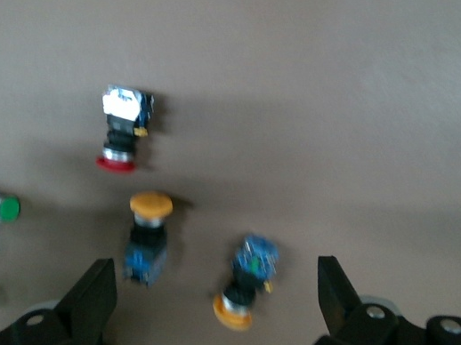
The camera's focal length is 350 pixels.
what is distance of the green cap @ 9,210 to the camera 367 mm
My fingers vs the green cap @ 9,210: how far apart, left to right? 235 mm left
